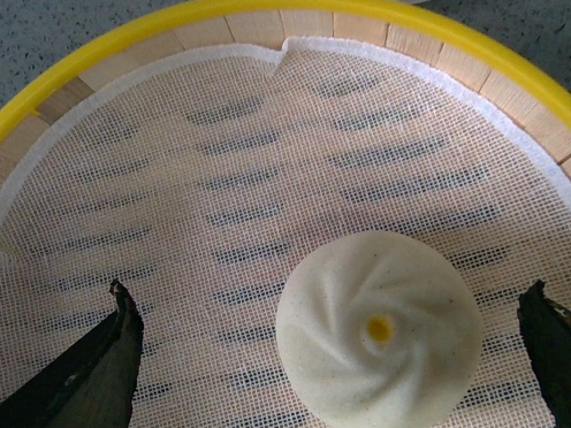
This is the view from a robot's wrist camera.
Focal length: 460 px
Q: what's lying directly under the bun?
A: a woven mesh cloth
Q: Please report the distance between the lens and the spot at (466, 382). Reply in plain English.
A: Somewhere near 0.117 m.
Q: Report the depth value at the bun seen at (380, 335). Reply in plain English.
A: Roughly 0.112 m from the viewpoint.
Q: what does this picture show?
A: a pale pleated bun with a yellow centre sits on a mesh cloth inside a round yellow-rimmed steamer, with dark gripper fingers at the edges.
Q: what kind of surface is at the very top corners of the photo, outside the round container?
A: a speckled grey surface
